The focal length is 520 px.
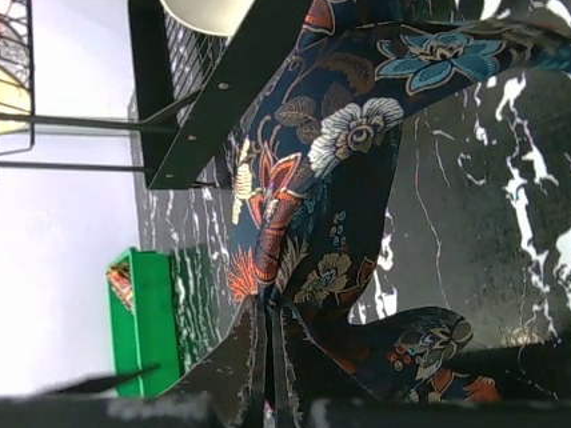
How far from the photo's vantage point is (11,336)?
2.949 feet

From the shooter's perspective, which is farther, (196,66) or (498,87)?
(196,66)

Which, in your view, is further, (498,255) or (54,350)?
(54,350)

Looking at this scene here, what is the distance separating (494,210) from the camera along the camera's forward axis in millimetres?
266

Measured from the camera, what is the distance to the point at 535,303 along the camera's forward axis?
246 mm

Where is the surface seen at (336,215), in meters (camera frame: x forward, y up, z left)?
(0.152, -0.001, -0.015)

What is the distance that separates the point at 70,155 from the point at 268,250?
100.1 centimetres

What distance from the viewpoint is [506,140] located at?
0.260 m

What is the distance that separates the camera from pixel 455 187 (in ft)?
0.949

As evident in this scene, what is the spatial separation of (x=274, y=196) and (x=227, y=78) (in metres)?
0.309

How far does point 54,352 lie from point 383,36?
0.949 meters

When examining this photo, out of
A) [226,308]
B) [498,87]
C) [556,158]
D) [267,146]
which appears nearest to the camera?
[267,146]

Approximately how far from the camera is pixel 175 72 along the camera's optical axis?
72.4 cm

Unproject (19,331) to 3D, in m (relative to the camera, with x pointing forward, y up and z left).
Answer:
(0.906, -0.209, 0.473)

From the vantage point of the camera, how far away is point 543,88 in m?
0.242

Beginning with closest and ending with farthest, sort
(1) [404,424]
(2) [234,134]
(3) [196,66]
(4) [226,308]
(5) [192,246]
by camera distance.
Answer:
(1) [404,424] < (2) [234,134] < (4) [226,308] < (3) [196,66] < (5) [192,246]

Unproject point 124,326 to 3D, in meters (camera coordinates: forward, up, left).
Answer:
(0.965, -0.210, 0.301)

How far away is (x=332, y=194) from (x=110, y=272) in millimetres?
801

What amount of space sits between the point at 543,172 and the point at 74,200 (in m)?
0.931

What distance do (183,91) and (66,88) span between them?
346 mm

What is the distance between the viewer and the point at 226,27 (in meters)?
0.417

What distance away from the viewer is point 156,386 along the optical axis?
0.757 m

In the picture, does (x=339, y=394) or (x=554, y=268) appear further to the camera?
(x=554, y=268)
